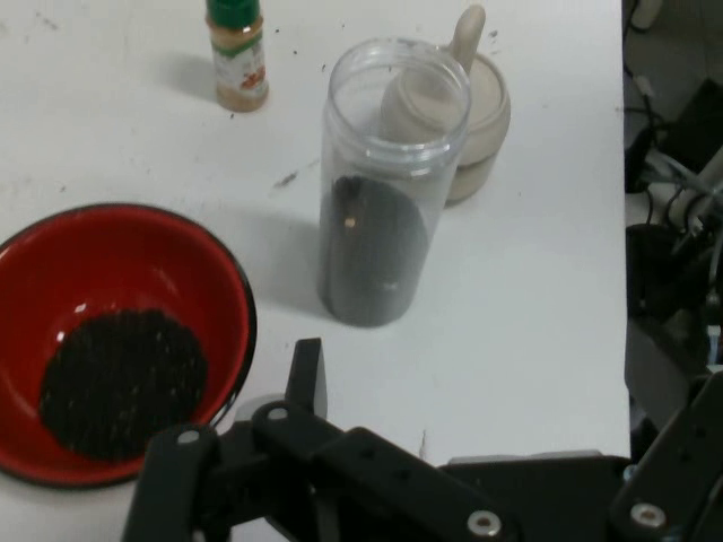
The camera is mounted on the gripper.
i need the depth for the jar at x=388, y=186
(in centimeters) 29.8
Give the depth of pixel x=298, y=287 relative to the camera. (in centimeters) 44.0
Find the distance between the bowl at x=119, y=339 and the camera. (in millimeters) 403
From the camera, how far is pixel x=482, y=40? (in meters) 0.558
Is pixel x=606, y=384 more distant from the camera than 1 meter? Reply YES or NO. NO
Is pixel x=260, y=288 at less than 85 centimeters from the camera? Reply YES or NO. YES
